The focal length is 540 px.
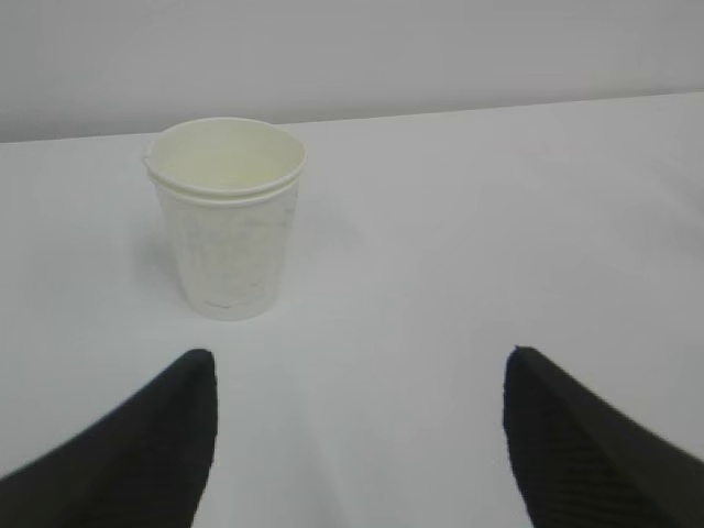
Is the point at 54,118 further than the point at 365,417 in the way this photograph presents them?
Yes

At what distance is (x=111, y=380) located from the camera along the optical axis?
0.247 meters

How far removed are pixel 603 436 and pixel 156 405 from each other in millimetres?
71

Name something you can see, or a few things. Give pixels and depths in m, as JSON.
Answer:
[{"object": "cup", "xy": [226, 216], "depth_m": 0.234}]

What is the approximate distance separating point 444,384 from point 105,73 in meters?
0.352

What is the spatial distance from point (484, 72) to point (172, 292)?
399 mm

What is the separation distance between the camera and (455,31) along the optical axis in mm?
508

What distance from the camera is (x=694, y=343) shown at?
0.307 m

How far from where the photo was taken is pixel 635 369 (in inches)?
11.27

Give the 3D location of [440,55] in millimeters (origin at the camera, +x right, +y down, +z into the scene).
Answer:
(85, -182, 520)

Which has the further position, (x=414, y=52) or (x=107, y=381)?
(x=414, y=52)

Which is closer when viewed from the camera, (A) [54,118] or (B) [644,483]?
(B) [644,483]

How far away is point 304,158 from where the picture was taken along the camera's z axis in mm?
252

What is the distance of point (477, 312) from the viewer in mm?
309

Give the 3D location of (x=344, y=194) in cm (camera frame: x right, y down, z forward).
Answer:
(-0.5, -3.8, 39.4)

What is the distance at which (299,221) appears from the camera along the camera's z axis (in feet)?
1.185

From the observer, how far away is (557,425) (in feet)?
0.309

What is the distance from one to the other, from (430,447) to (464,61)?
0.408 metres
